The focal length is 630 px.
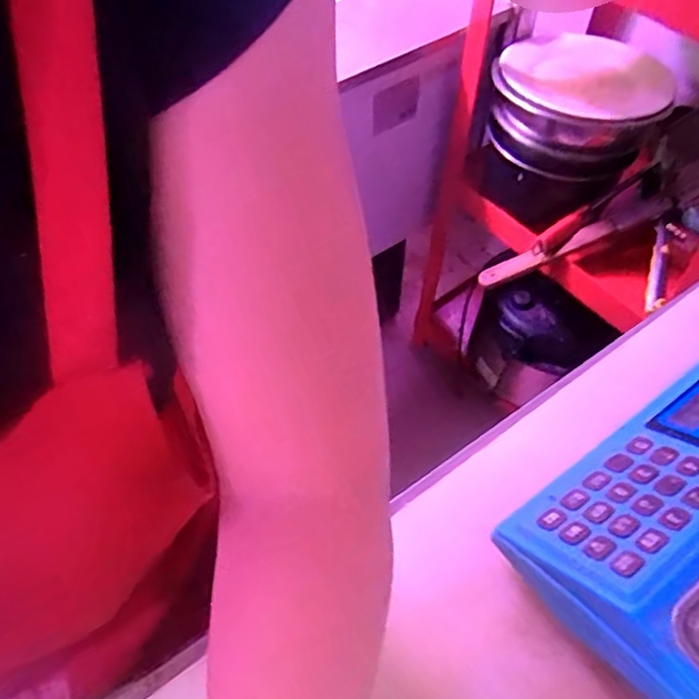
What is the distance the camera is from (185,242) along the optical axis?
205mm

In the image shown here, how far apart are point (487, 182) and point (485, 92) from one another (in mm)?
155

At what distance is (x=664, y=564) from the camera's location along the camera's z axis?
36.4cm

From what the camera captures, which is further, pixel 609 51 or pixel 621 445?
pixel 609 51

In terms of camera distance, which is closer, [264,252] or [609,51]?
[264,252]

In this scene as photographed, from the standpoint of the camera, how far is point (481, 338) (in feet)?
4.111

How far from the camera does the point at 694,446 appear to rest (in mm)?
436

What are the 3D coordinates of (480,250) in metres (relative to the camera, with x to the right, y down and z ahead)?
(0.333, -0.252, 1.605)

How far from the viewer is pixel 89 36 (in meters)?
0.158

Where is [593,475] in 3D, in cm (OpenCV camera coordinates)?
(16.9, 8.7, 43.7)

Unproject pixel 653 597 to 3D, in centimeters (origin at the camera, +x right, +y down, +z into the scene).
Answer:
(16.6, 13.6, 34.5)

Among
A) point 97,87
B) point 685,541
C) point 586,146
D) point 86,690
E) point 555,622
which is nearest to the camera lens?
point 97,87

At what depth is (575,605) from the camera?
39.1 centimetres

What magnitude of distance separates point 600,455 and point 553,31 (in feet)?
2.735

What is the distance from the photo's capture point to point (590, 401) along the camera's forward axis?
858 mm

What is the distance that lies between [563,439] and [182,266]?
790mm

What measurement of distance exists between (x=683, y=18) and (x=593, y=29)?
237mm

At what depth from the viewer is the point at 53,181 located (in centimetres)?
17.2

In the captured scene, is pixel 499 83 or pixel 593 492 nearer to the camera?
pixel 593 492

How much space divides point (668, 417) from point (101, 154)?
43.9cm

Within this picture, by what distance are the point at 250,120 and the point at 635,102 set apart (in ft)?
2.817

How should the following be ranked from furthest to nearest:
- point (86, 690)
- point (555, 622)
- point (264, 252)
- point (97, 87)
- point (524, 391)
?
point (524, 391)
point (86, 690)
point (555, 622)
point (264, 252)
point (97, 87)

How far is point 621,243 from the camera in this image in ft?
3.077
